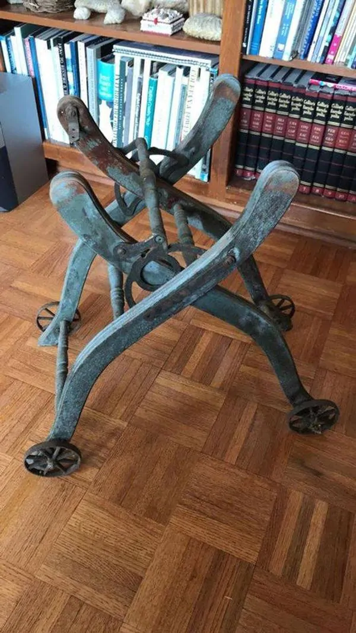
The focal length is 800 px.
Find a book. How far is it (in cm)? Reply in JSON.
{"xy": [246, 115], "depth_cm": 198.3}
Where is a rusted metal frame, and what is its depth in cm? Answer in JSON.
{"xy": [176, 294], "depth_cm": 128.3}
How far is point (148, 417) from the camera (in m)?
1.615
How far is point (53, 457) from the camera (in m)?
1.483
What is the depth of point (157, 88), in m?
2.005
